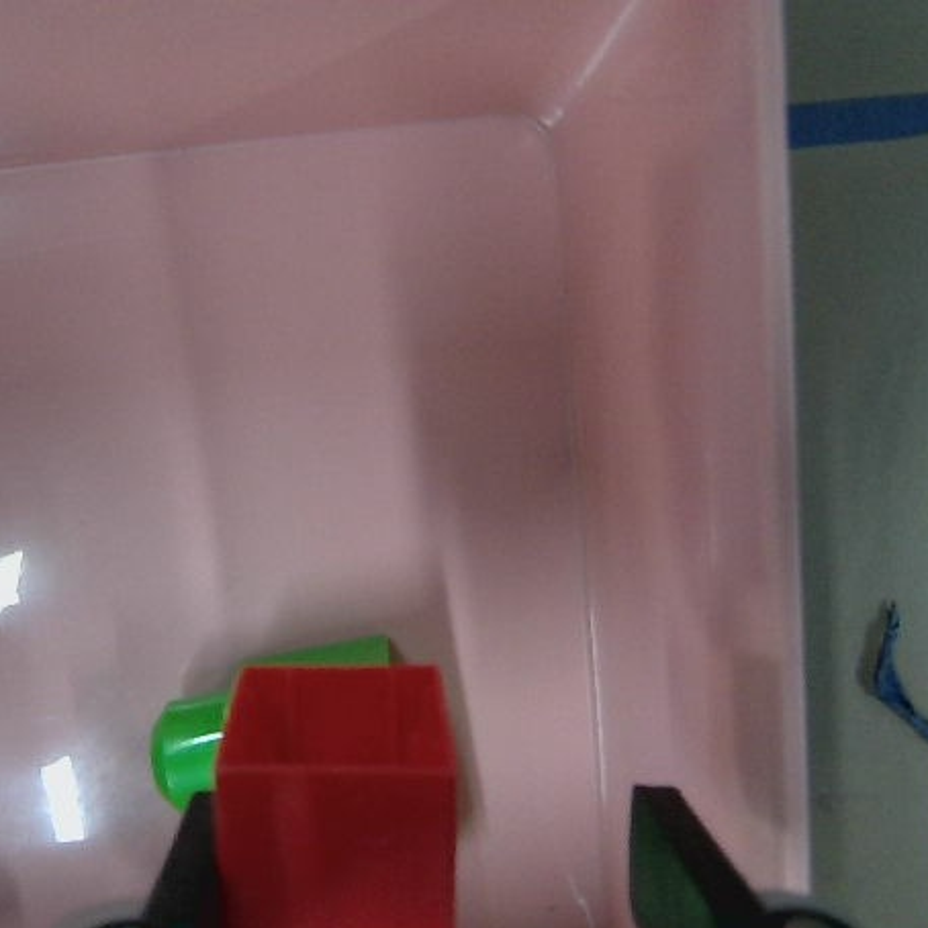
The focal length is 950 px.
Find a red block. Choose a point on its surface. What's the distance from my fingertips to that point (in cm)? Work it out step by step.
Where the fingertips would meet: pixel (431, 832), depth ≈ 16.0 cm
Red block: pixel (338, 771), depth ≈ 13.9 cm
Ahead = object depth - fingertip depth = 13.9 - 16.0 = -2.1 cm
Right of the fingertips ≈ -1.5 cm
Down from the fingertips ≈ -1.6 cm
Straight-line distance = sqrt(ahead^2 + right^2 + down^2) = sqrt((-2.1)^2 + (-1.5)^2 + (-1.6)^2) = 3.0 cm
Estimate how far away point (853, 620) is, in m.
0.24
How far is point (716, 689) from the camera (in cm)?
16.8
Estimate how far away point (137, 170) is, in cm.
22.4
